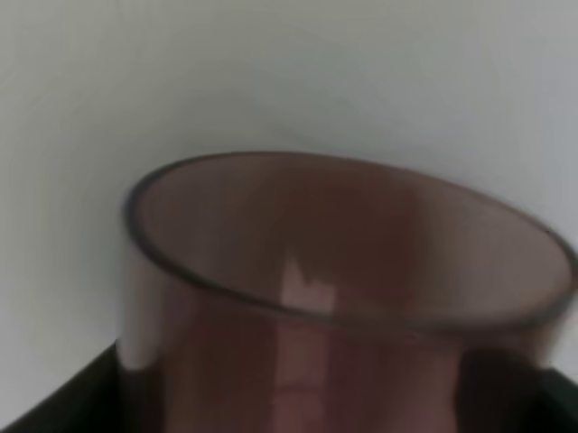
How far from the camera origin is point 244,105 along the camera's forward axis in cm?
10.6

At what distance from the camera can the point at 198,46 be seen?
0.102 metres

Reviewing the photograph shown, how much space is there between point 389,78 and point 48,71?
0.066 meters

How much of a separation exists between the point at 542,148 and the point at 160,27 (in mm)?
75

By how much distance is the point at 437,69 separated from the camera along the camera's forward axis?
102 mm

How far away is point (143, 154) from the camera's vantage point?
0.113m

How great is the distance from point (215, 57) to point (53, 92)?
34mm

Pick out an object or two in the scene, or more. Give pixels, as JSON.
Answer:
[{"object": "translucent mauve cup", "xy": [344, 271]}]

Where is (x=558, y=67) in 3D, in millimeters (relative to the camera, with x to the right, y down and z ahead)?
(49, -26, 101)

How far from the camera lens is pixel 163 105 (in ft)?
0.353

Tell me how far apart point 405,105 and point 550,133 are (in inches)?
1.09

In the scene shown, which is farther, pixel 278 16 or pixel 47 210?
pixel 47 210

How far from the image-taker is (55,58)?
0.107m

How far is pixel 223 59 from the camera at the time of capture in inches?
4.05

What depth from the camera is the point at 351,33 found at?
0.328 feet

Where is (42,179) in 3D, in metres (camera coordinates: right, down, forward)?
(-0.052, -0.007, 0.118)
